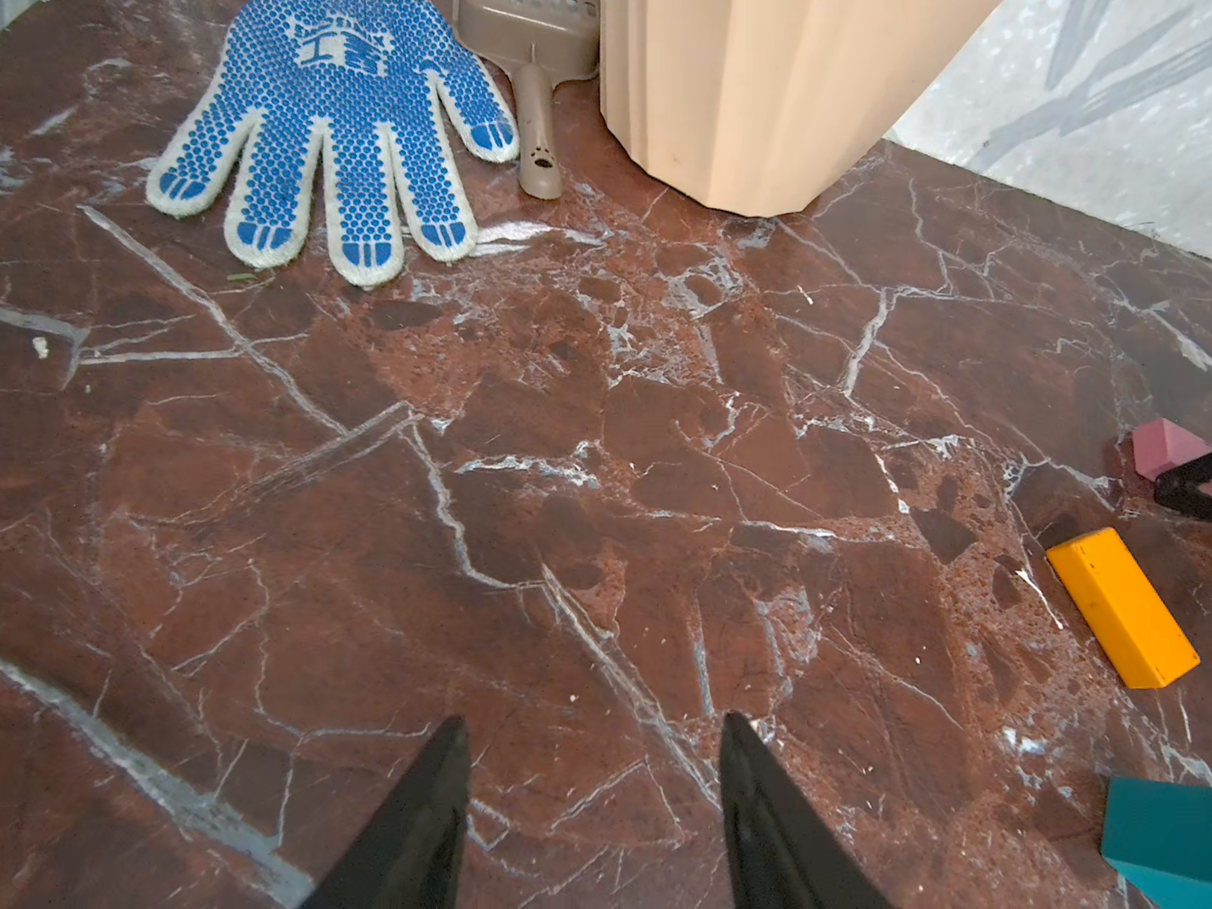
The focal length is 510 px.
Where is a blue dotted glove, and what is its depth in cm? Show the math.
Position in the image: (333, 77)
Opposite edges: (219, 67), (468, 202)
Apparent span = sqrt((468 - 219)^2 + (202 - 67)^2) = 283 px
Real span ≈ 13.2 cm
Distance = focal length * real span / apparent span = 510 * 13.2 / 283 = 23.8 cm
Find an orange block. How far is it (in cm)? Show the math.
Position in the image: (1147, 645)
Opposite edges: (1091, 628), (1153, 587)
Apparent span = sqrt((1153 - 1091)^2 + (628 - 587)^2) = 74 px
Real span ≈ 3.2 cm
Distance = focal length * real span / apparent span = 510 * 3.2 / 74 = 22.1 cm
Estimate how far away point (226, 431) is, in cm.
18.1
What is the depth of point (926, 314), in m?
0.29
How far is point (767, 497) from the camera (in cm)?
21.8
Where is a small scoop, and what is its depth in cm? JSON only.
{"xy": [535, 35], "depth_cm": 28.2}
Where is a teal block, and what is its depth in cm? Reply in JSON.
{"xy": [1172, 828], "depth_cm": 17.6}
